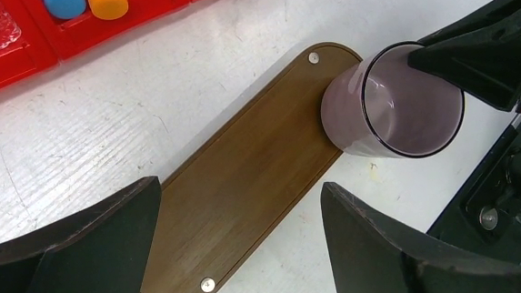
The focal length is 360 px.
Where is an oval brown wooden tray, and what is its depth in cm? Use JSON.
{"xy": [237, 187], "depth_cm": 31.9}
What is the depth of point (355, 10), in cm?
40.3
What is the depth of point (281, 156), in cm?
33.4
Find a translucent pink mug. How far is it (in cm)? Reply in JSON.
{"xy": [385, 108], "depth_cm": 34.0}
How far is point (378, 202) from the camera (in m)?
0.40
